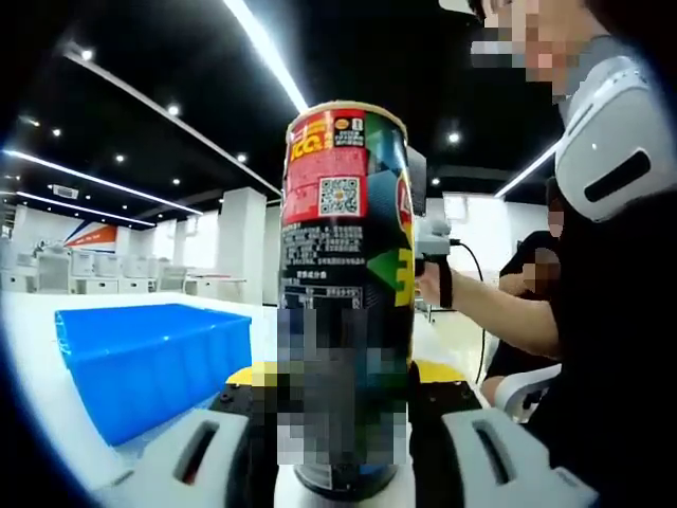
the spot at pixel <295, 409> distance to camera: 7.1 cm
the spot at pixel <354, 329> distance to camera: 7.5 cm
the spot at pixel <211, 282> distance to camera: 265.6 cm
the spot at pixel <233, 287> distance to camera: 364.2 cm
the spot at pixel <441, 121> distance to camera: 235.6 cm
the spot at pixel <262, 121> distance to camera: 249.0 cm
